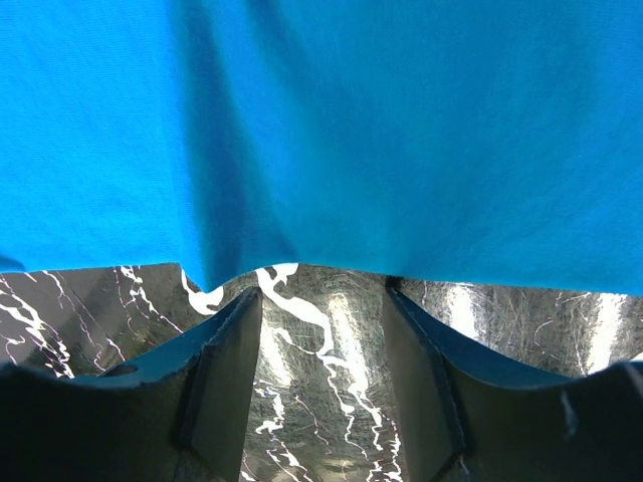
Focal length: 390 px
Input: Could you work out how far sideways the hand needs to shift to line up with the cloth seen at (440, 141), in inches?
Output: About 1.4 inches right, I think.
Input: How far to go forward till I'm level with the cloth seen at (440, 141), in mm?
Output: Approx. 13 millimeters.
